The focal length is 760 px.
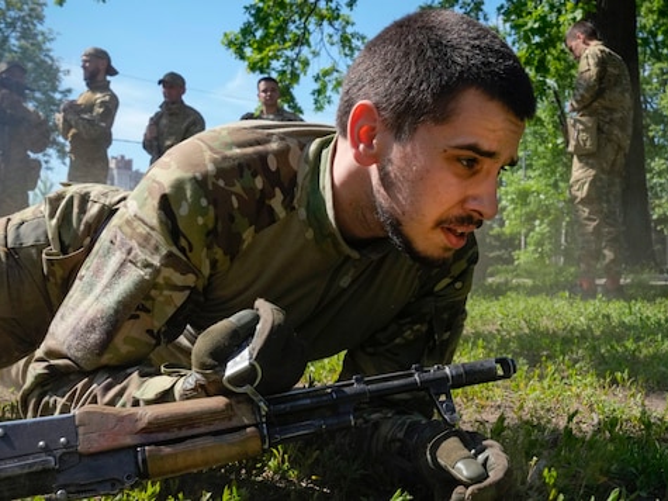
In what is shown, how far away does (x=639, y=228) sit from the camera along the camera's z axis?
38.5 ft

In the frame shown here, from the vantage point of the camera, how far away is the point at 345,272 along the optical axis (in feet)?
8.35

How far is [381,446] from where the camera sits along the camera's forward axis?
2.30 metres

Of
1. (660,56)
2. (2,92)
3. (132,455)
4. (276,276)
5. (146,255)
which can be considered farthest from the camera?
(660,56)

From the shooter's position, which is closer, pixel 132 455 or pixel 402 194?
pixel 132 455

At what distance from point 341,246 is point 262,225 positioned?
263 millimetres

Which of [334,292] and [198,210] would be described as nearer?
[198,210]

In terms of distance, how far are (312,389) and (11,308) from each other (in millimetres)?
1418

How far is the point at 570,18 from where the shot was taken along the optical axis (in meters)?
8.02

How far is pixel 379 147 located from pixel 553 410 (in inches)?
63.2

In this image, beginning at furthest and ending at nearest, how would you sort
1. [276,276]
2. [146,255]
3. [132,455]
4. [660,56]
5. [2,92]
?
[660,56] → [2,92] → [276,276] → [146,255] → [132,455]

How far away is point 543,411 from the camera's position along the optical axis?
323 centimetres

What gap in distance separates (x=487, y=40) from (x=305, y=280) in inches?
37.0

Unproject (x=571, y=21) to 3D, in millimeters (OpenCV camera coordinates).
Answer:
(2510, -2414, 8105)

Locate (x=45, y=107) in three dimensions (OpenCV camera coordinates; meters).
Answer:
(-12.45, -6.17, 32.70)

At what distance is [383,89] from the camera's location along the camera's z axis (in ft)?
7.41

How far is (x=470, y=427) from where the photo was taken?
2.95 meters

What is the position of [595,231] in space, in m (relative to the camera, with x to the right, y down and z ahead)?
(2.59, -0.19, 7.60)

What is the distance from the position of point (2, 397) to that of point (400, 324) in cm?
206

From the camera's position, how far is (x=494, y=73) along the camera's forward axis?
84.3 inches

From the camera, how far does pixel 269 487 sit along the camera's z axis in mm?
2266

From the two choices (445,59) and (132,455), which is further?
(445,59)

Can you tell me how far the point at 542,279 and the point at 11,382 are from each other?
8391 millimetres
